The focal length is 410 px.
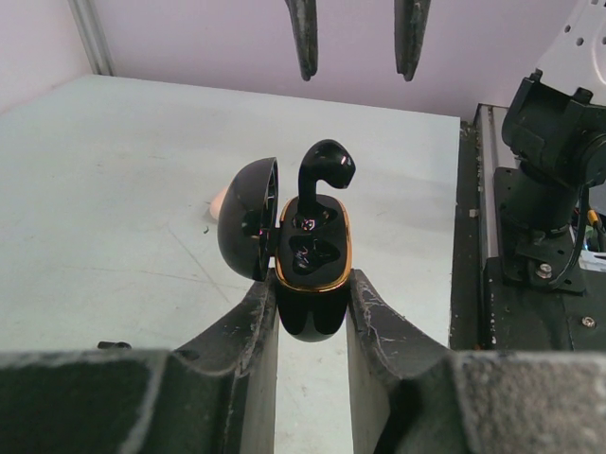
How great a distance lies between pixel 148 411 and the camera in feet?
0.116

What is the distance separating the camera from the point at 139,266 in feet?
1.294

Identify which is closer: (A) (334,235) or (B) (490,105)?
(A) (334,235)

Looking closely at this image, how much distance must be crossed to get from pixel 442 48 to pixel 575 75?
35.9 cm

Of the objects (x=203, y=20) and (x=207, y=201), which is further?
(x=203, y=20)

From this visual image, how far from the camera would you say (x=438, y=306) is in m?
0.346

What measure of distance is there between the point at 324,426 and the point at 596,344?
22.1cm

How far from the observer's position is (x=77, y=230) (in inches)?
17.28

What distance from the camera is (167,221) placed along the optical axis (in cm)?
44.6

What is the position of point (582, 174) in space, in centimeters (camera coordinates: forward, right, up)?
(31.9, 23.0, 4.3)

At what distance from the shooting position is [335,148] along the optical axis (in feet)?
0.454

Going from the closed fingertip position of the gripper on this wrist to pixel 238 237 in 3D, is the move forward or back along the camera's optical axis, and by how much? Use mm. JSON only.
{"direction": "back", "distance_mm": 37}

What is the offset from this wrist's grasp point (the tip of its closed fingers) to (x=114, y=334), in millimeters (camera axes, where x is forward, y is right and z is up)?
(186, -158, -69)

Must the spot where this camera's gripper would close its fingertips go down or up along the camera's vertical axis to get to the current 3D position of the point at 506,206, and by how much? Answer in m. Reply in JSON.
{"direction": "up", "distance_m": 0.039}

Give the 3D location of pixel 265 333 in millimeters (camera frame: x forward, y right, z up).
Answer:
(90, -8, -24)

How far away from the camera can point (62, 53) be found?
753 mm

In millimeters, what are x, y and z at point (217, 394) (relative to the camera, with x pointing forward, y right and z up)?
(47, -10, -19)

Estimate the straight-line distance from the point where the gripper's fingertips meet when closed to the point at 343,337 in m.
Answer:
0.191

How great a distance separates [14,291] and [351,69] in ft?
1.854

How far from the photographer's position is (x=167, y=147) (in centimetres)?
57.3

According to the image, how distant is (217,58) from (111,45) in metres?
0.225

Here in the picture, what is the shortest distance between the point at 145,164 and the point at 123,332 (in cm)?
27.2

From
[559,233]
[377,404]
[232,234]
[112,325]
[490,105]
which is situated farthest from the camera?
[490,105]

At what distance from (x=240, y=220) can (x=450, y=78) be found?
0.641m

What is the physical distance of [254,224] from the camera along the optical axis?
114mm

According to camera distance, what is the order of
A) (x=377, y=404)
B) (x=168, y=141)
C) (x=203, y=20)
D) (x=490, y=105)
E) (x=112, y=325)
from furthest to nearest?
(x=203, y=20) > (x=490, y=105) > (x=168, y=141) > (x=112, y=325) > (x=377, y=404)
